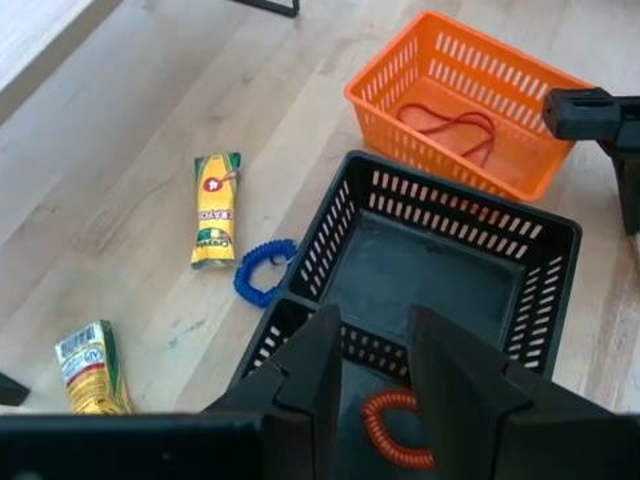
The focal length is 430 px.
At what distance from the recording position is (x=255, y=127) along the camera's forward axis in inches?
14.76

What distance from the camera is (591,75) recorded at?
1.235 feet

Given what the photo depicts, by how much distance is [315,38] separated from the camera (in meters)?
0.417

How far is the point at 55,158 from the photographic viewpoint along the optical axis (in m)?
0.374

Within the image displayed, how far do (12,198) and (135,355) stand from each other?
7.11 inches

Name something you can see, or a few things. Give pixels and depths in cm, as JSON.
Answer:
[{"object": "black basket", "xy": [542, 242], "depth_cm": 27.7}]

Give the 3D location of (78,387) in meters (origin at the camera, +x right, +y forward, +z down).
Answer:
(-0.147, 0.264, 0.090)

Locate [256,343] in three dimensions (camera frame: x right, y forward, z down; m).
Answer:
(-0.034, 0.237, 0.057)

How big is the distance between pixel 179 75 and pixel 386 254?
0.852 feet

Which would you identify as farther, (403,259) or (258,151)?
(258,151)

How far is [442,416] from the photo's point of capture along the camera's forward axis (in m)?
0.080

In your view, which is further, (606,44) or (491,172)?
(606,44)

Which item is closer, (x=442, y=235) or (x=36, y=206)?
(x=442, y=235)

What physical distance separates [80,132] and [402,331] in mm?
322

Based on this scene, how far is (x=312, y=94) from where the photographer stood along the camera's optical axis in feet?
1.272

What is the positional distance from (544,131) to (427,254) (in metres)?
0.144

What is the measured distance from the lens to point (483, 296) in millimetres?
297

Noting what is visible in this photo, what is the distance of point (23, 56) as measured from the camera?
214mm
